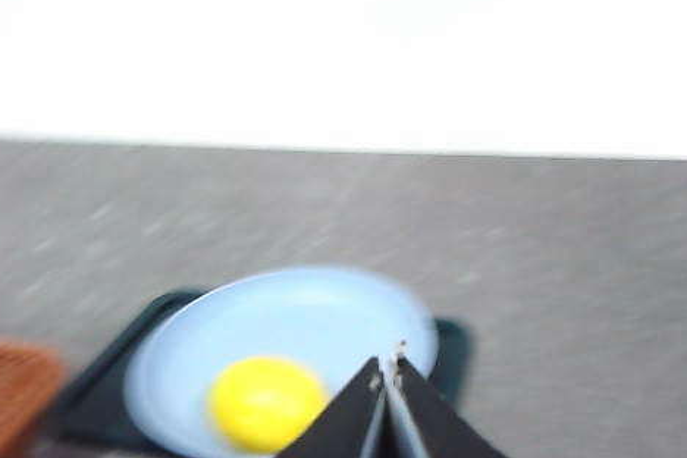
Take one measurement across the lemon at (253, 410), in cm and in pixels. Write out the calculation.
Physical span ≈ 5.9 cm
Edge pixels: (224, 440), (300, 364)
Apparent span = √((300 − 224)² + (440 − 364)²) = 107 px
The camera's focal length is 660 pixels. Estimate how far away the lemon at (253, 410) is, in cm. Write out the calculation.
Depth = focal length × physical span ÷ apparent span = 660 × 5.9 ÷ 107 = 36.4 cm
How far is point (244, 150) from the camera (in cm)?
84.1
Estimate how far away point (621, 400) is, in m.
0.434
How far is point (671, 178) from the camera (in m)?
0.708
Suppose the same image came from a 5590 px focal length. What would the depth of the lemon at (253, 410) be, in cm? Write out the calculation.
Depth = focal length × physical span ÷ apparent span = 5590 × 5.9 ÷ 107 = 308.2 cm
